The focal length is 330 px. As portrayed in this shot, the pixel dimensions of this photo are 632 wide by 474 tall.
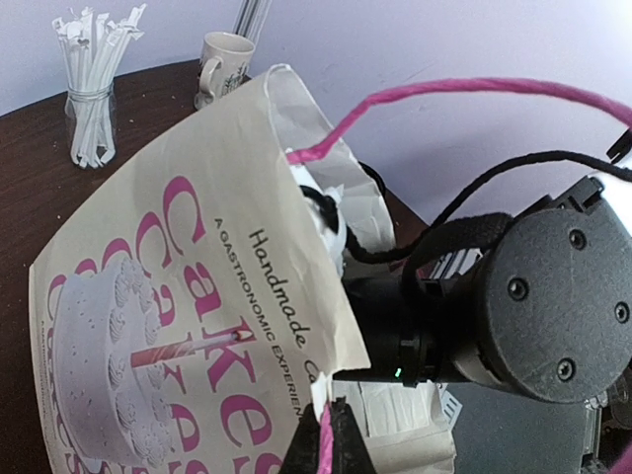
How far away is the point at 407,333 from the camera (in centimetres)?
14.4

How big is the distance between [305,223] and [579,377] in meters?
0.089

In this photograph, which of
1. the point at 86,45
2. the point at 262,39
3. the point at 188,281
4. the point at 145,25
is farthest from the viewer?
the point at 262,39

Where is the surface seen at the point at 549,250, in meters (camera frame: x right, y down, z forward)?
(0.063, 0.001, 0.079)

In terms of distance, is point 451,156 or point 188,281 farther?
point 451,156

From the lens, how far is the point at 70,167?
0.372 metres

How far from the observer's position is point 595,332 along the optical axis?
6.9 centimetres

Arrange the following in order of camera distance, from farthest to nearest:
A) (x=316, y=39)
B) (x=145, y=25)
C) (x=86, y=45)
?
(x=316, y=39) → (x=145, y=25) → (x=86, y=45)

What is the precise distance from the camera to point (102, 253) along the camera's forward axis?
5.29 inches

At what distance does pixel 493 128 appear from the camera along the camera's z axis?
530mm

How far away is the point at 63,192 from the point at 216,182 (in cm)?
40.4

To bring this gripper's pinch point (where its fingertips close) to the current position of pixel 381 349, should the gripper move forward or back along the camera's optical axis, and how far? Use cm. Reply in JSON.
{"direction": "forward", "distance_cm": 5.1}

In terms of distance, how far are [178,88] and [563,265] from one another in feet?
2.268

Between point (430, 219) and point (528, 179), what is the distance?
0.231 metres

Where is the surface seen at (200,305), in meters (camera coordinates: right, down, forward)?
(-0.045, 0.021, 0.114)

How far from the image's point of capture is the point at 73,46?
22.8 centimetres

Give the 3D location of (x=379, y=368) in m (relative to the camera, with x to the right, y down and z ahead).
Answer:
(0.025, 0.057, 0.146)

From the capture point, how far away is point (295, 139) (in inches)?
5.17

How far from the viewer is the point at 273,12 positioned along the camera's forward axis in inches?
25.40

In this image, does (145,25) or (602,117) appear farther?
(145,25)

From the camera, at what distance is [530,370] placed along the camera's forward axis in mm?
70

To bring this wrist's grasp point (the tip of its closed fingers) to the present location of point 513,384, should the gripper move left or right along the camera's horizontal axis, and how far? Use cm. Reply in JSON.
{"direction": "right", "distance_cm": 4.8}

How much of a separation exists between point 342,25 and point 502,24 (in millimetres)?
321

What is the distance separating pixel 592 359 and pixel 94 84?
18.49 inches

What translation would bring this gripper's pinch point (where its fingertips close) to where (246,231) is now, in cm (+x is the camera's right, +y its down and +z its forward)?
(-2.5, -5.7, 0.6)

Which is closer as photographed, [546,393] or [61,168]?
[546,393]

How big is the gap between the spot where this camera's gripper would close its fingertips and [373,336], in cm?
5.7
